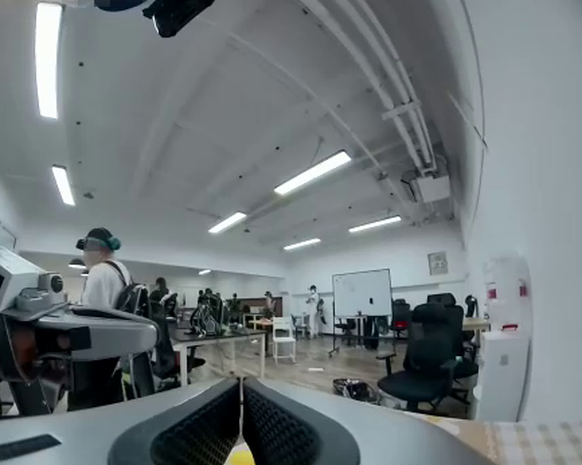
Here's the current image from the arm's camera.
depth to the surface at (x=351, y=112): 273 cm
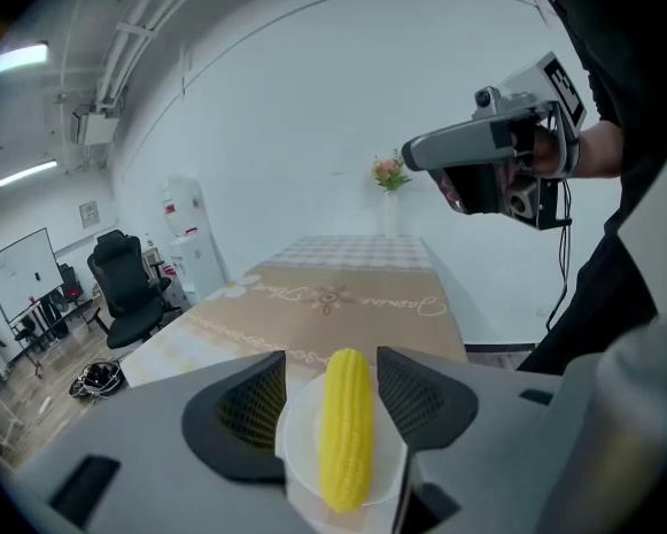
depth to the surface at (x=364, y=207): 78 cm
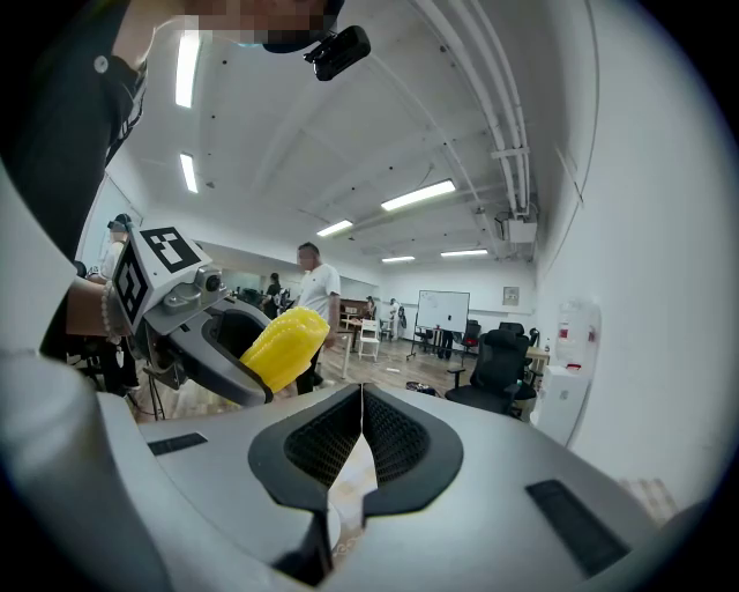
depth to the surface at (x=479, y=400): 124 cm
